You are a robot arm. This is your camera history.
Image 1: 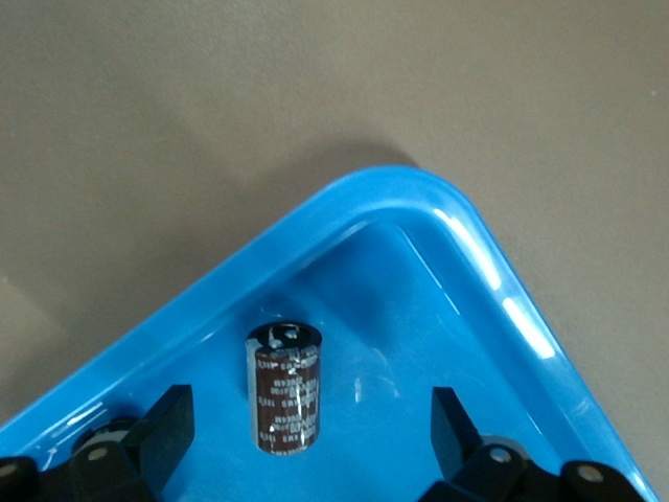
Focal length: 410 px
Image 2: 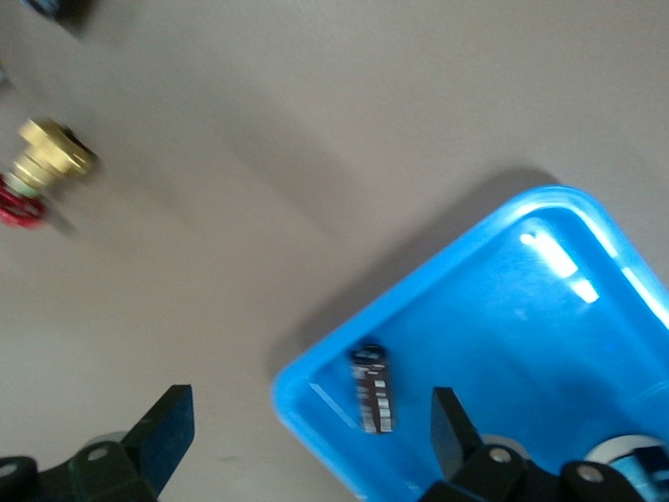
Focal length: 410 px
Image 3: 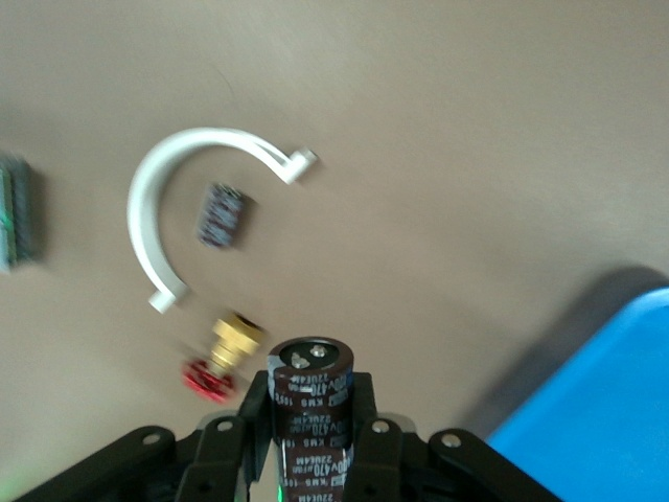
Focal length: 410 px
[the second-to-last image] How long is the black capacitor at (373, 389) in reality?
6.7 centimeters
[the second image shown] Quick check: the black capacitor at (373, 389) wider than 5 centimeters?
No
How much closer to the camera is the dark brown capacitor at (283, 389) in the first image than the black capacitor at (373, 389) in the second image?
14.1 centimeters
